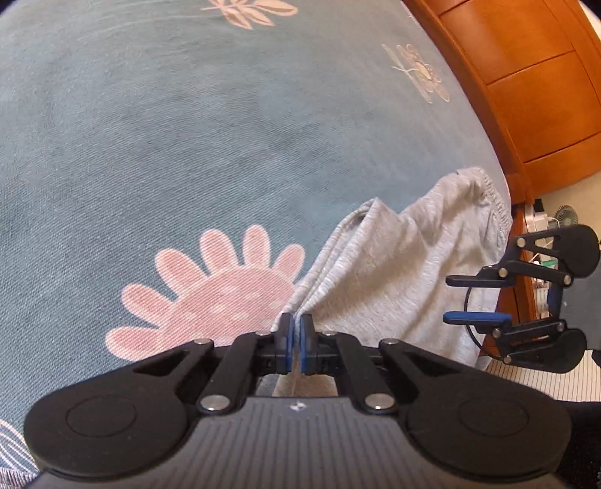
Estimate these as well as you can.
Estimate how far from the lens the blue-green bedspread at (188, 132) is.

15.3 cm

I'm trying to figure out if the spot at (189, 141) or the grey garment at (406, 278) is closer to the camera. Which?

the spot at (189, 141)

Which is farther from the spot the photo was taken from, the spot at (216, 303) or the spot at (420, 108)?

the spot at (420, 108)

Please estimate how far the blue-green bedspread at (188, 132) lies from the grey garment at (406, 278).

19.6 cm

